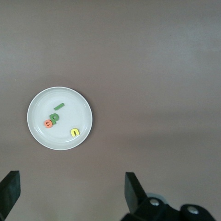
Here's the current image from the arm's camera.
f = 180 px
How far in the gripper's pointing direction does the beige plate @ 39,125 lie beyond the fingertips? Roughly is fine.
0.40m or so.

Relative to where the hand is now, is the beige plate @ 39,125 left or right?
Left.

